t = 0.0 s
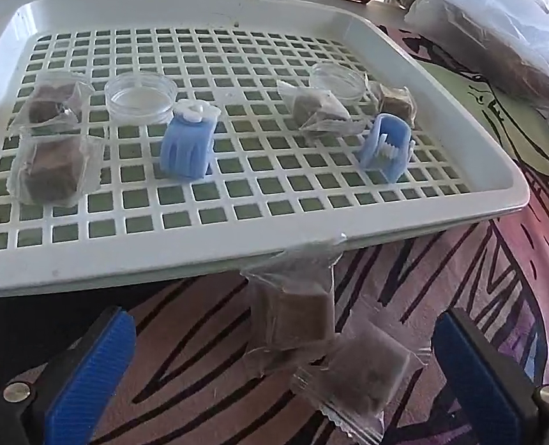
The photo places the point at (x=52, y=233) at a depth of 139 millimeters.
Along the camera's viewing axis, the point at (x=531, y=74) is 368 millimeters out.
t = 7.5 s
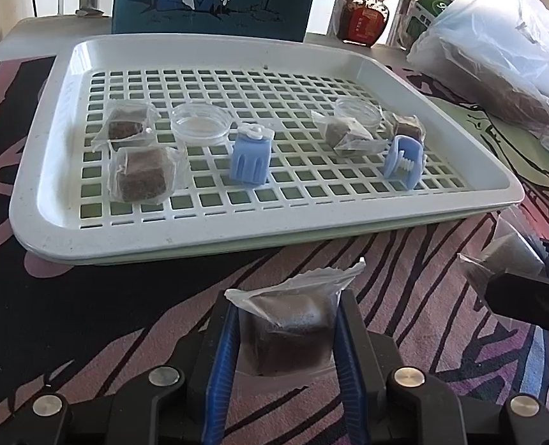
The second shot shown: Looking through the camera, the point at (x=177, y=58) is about 323 millimeters away.
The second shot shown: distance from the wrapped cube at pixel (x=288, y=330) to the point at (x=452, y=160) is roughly 251 millimeters
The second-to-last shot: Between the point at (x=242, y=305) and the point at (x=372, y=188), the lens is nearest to the point at (x=242, y=305).
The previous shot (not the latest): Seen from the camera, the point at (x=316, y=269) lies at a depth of 137 millimeters.
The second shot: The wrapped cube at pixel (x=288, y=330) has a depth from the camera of 105 millimeters.
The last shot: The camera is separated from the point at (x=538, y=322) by 116 millimeters.
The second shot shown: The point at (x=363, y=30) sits 553 millimeters from the camera.
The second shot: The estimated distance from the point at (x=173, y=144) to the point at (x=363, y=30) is 453 millimeters.
